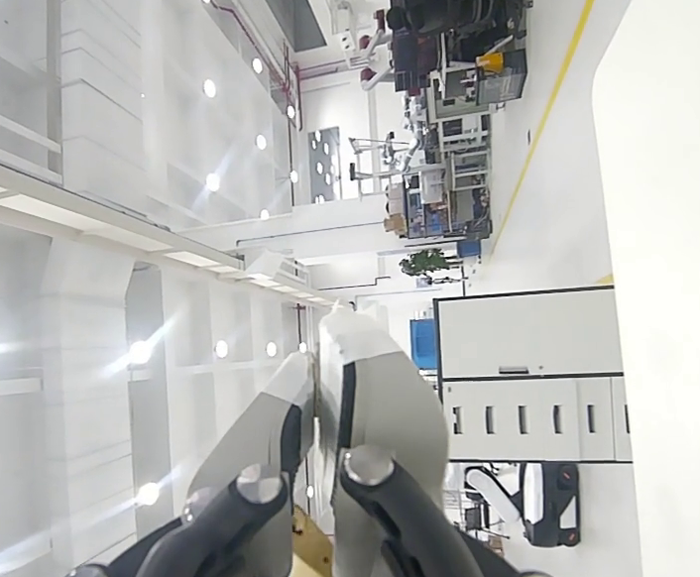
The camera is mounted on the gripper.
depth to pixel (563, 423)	2235 mm
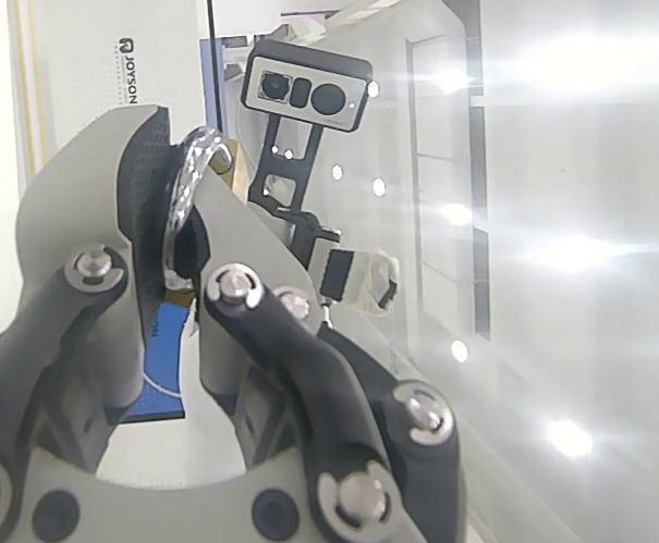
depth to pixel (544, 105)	3894 mm
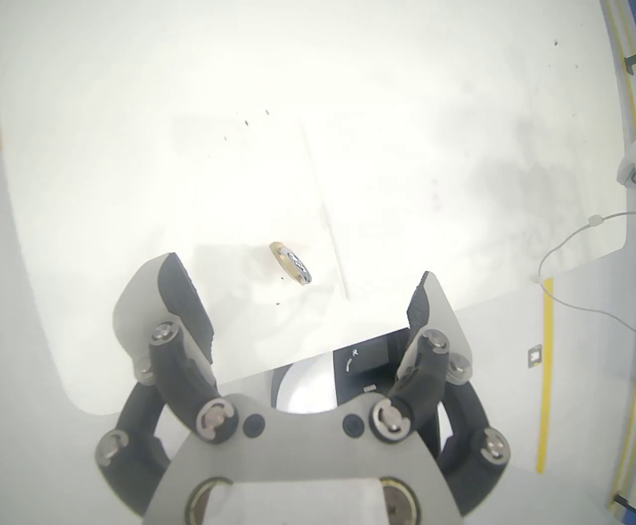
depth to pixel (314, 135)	244 mm
